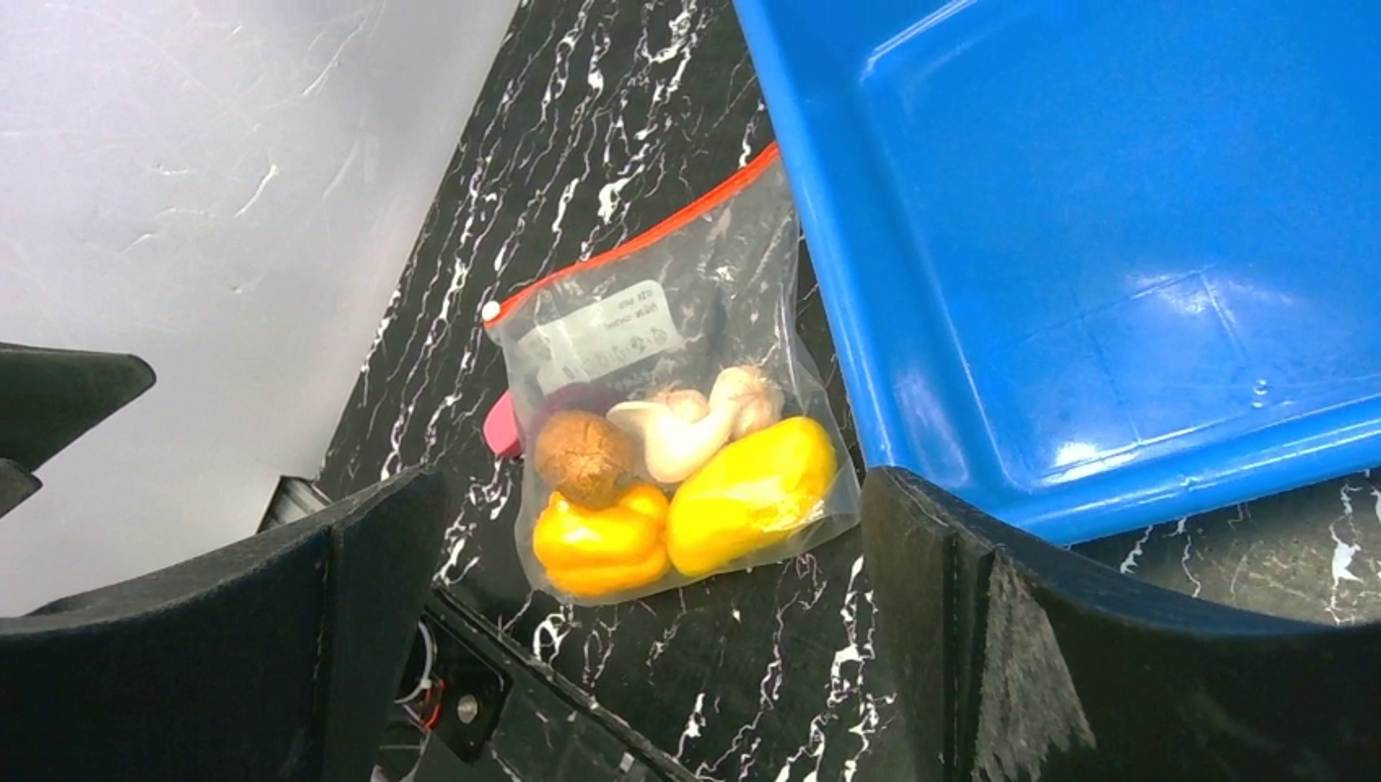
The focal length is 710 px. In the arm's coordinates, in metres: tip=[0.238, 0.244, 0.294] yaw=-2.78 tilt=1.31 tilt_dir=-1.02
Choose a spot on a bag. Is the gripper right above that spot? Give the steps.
Bag: pixel (688, 468)
Where the gripper would land: (968, 589)
Gap right in the image ≈ -0.133 m
Gap up in the image ≈ 0.073 m
Image right, in the arm's axes = (cos(yaw), sin(yaw)) = (cos(-2.78), sin(-2.78)) = (-0.935, -0.354)
Image up, in the arm's axes = (-sin(yaw), cos(yaw)) = (0.354, -0.935)
Move = gap right · image right + gap up · image up = -0.133 · (-0.935, -0.354) + 0.073 · (0.354, -0.935) = (0.150, -0.021) m
Target = tip + move = (0.238, 0.244) + (0.150, -0.021) = (0.388, 0.223) m
Length of the move = √(0.150² + (-0.021)²) = 0.151 m
Lined up (within 0.02 m)? 0.151 ≥ 0.02, so no
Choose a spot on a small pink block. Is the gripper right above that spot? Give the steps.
Small pink block: pixel (500, 422)
Where the gripper would land: (968, 589)
Gap right in the image ≈ -0.333 m
Gap up in the image ≈ 0.149 m
Image right, in the arm's axes = (cos(yaw), sin(yaw)) = (cos(-2.78), sin(-2.78)) = (-0.935, -0.354)
Image up, in the arm's axes = (-sin(yaw), cos(yaw)) = (0.354, -0.935)
Move = gap right · image right + gap up · image up = -0.333 · (-0.935, -0.354) + 0.149 · (0.354, -0.935) = (0.364, -0.021) m
Target = tip + move = (0.238, 0.244) + (0.364, -0.021) = (0.602, 0.223) m
Length of the move = √(0.364² + (-0.021)²) = 0.365 m
Lined up (within 0.02 m)? 0.365 ≥ 0.02, so no
